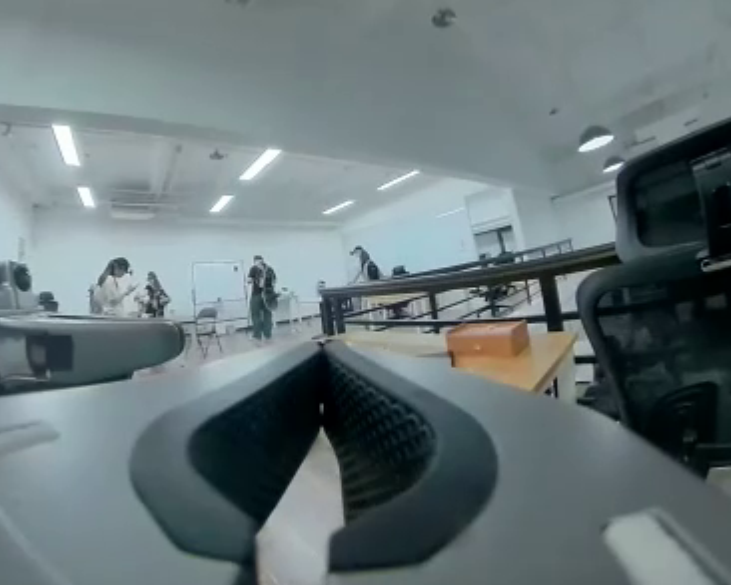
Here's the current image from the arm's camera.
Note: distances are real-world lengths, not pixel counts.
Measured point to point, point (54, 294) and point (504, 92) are 8.92 metres apart.
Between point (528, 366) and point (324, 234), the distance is 6.37 metres.
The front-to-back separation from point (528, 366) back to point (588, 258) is 0.19 metres.
